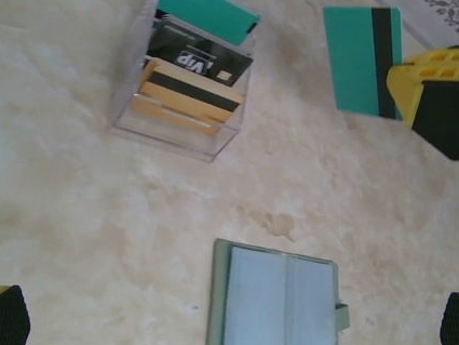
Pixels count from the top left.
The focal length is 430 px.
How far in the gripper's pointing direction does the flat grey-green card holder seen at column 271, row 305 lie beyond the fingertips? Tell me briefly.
225 mm more.
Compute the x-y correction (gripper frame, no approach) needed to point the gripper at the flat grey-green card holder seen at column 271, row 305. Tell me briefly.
The gripper should go 35 mm right and 228 mm down.
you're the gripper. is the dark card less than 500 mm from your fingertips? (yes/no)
Yes.
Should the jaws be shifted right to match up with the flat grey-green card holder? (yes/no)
Yes.
